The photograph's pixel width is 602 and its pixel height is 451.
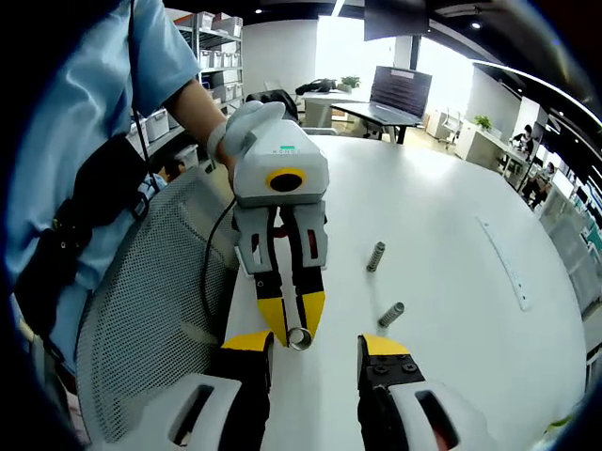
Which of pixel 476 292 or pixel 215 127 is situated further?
pixel 476 292

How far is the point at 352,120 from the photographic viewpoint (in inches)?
125.10

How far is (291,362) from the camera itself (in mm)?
210

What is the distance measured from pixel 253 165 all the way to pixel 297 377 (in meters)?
0.23

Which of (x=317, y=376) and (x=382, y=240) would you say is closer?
(x=317, y=376)

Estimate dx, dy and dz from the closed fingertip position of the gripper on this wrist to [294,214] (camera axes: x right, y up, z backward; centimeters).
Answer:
(-1.7, 8.4, -5.1)

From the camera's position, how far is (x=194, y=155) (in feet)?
5.32

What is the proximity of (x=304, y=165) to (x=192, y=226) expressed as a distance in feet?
0.75

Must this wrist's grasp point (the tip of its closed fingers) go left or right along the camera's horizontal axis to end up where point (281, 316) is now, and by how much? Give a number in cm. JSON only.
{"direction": "left", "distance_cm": 2.7}

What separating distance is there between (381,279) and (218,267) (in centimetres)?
26.2

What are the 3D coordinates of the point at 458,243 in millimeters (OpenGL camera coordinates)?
(322, -8, -345)

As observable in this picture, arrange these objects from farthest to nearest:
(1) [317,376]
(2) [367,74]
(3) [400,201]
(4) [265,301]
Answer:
(2) [367,74]
(3) [400,201]
(1) [317,376]
(4) [265,301]

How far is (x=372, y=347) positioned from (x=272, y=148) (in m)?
0.13

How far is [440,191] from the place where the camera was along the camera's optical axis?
0.48m

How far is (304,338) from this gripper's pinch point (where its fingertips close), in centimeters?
4.3

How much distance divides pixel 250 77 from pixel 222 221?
423.6cm

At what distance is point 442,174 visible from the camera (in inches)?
21.98

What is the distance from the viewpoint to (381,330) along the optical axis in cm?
23.8

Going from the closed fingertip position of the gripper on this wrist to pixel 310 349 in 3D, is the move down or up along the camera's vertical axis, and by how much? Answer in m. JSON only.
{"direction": "down", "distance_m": 0.075}

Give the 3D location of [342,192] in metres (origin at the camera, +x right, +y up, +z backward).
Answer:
(0.076, 0.109, -0.441)

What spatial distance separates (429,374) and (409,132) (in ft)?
14.54

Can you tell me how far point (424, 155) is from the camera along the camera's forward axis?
658 millimetres

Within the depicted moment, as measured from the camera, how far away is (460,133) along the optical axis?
2537mm

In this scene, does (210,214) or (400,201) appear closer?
(210,214)

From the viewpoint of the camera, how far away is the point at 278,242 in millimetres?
336

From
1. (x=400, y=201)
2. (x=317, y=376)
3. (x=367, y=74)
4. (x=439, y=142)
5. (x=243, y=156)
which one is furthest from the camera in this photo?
(x=439, y=142)

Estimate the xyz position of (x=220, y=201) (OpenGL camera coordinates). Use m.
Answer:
(-0.153, 0.066, -0.315)
